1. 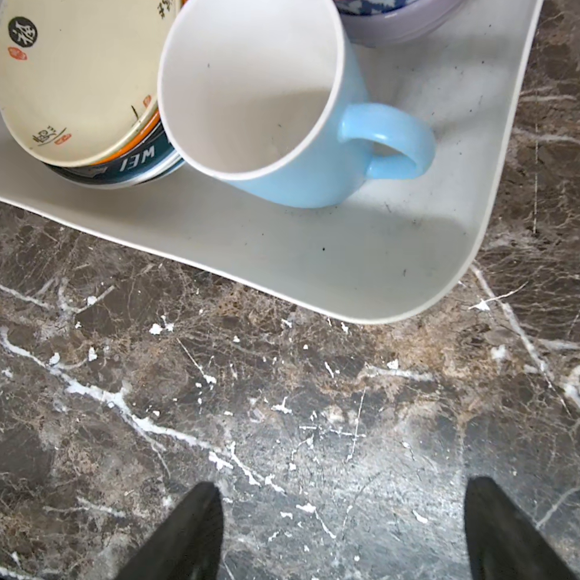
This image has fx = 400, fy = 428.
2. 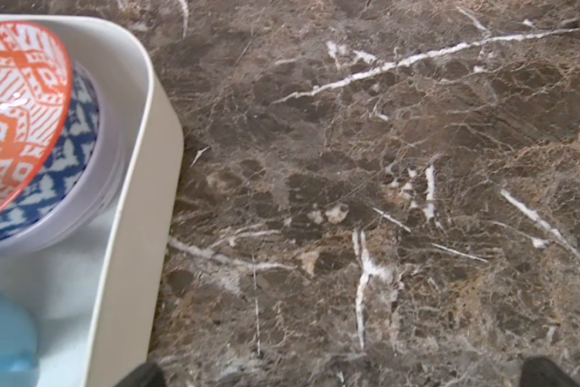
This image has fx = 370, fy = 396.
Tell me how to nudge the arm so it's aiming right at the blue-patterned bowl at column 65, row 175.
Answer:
left 13.6 centimetres, then up 0.5 centimetres
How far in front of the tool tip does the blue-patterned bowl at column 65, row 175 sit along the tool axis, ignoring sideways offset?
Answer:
10.0 centimetres
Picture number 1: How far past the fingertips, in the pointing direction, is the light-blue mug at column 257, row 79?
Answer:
15.0 centimetres
